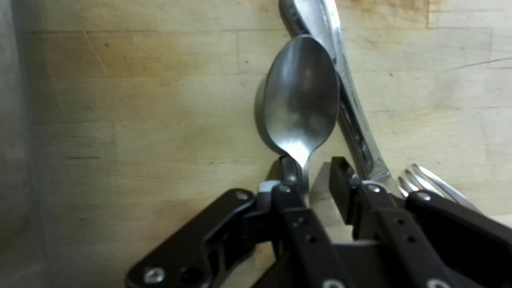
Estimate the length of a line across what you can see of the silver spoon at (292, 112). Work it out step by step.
Real span ≈ 3.9 cm
Endpoints: (263, 107), (335, 120)
Span in the image = √((335 - 263)² + (120 - 107)²) = 73 px
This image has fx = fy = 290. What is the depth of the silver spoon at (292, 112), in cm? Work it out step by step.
Depth = focal length · real span / span in the image = 290 · 3.9 / 73 = 15.5 cm
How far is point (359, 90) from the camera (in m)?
0.172
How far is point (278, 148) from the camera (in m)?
0.172
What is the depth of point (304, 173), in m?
0.162
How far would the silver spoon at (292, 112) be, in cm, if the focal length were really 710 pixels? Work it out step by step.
Depth = focal length · real span / span in the image = 710 · 3.9 / 73 = 37.9 cm
